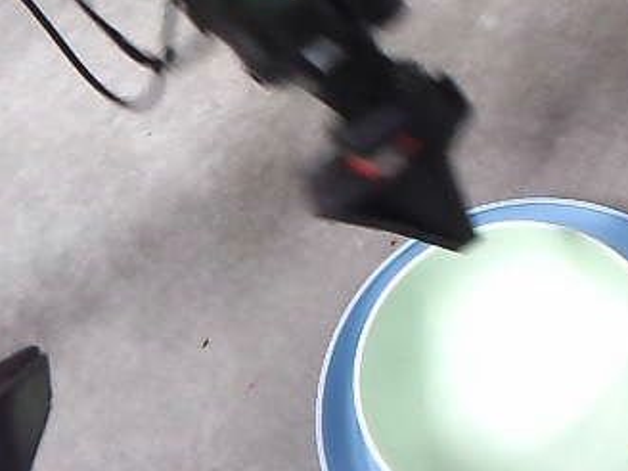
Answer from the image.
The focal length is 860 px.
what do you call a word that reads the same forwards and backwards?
it's called a palindrome.
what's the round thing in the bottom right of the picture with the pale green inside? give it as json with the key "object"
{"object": "bowl"}
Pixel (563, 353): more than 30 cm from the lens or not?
Yes.
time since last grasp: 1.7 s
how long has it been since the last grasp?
it's been 1.7 s since the last grasp.
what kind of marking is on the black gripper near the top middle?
a small red stripe
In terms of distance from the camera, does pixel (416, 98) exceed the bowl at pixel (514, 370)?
No.
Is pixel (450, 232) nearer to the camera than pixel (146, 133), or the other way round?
Pixel (450, 232).
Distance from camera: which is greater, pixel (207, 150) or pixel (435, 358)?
Pixel (207, 150).
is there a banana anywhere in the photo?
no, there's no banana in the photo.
